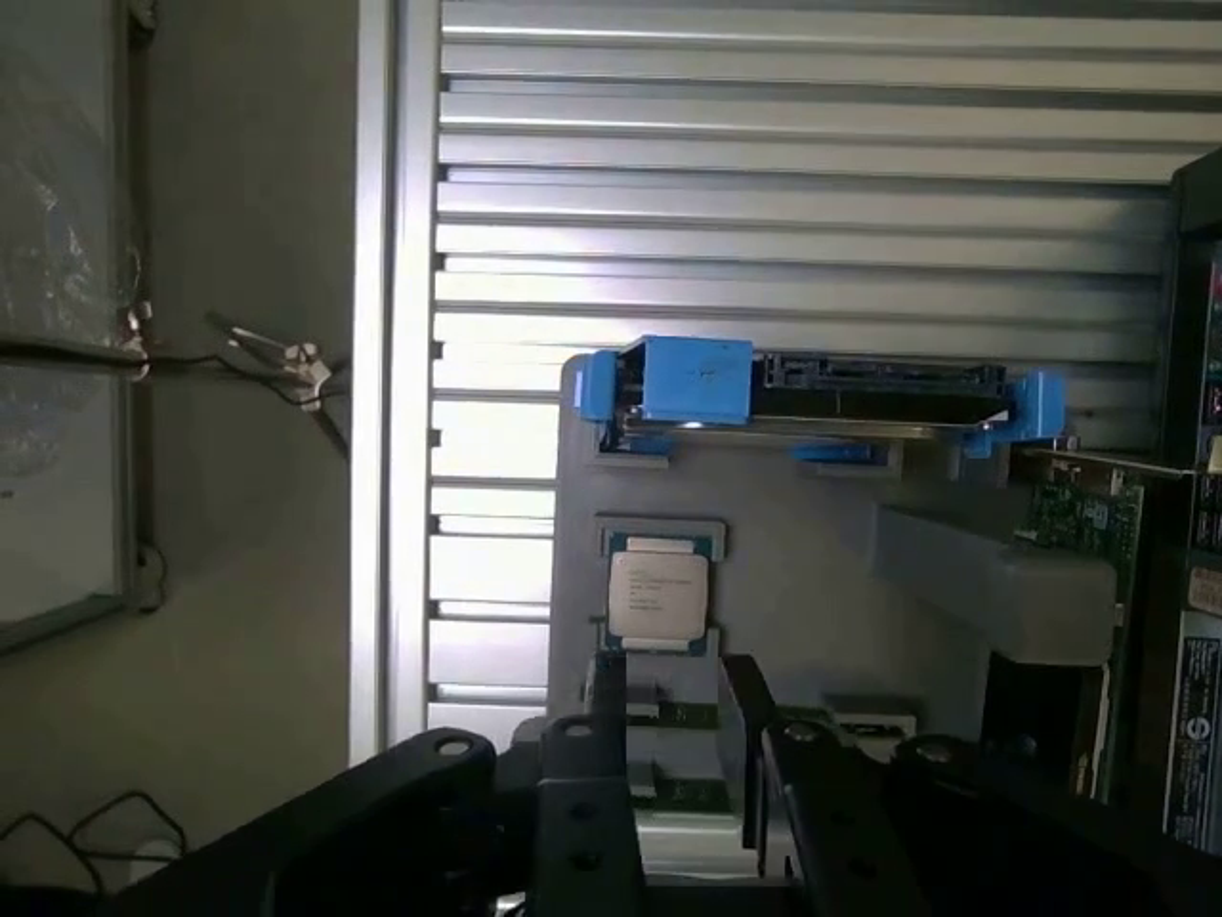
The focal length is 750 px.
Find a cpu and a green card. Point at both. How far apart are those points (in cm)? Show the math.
Cpu: pixel (665, 589), depth: about 32.6 cm
Green card: pixel (1077, 516), depth: about 28.4 cm
Difference in the image plane: about 15.8 cm
Depth difference = 32.6 - 28.4 = 4.2 cm
Distance = sqrt(difference in the image plane^2 + depth difference^2) = sqrt(15.8^2 + 4.2^2) = 16.3 cm
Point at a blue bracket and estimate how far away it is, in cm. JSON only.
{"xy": [688, 381], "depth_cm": 18.2}
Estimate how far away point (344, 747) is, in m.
1.189
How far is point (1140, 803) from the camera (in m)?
0.332
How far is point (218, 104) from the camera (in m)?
1.139
